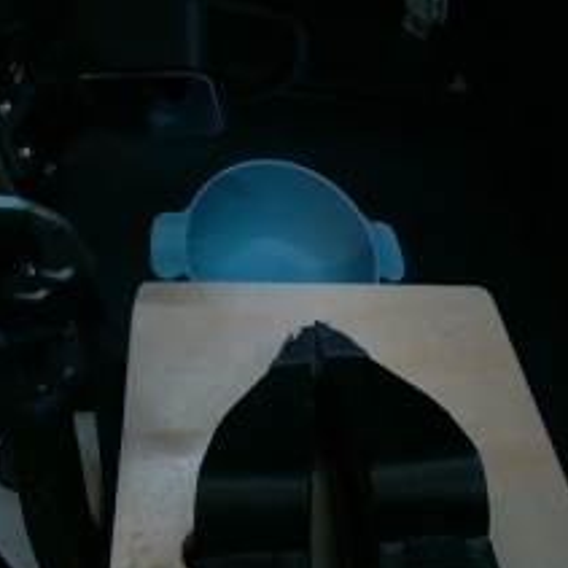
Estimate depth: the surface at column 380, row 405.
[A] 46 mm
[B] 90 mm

B

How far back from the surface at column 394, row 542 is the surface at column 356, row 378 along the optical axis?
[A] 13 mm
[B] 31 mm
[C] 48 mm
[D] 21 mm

B

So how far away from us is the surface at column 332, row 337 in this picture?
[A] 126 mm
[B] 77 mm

A

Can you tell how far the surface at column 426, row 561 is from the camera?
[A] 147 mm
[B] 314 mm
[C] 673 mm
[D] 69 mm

D

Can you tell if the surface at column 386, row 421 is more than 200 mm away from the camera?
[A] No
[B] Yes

A

